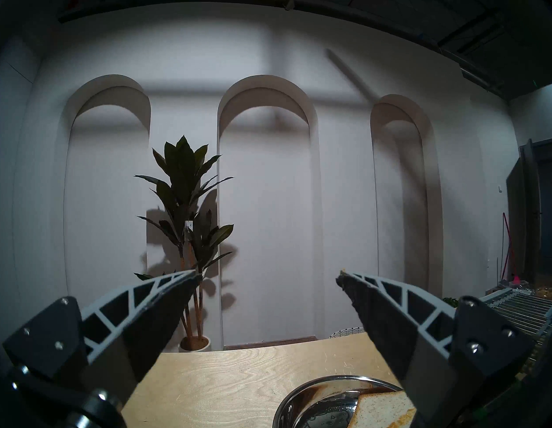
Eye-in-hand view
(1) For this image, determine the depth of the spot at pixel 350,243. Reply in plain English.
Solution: The spot at pixel 350,243 is at a depth of 1697 millimeters.
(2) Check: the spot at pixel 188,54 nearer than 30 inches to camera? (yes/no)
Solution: no
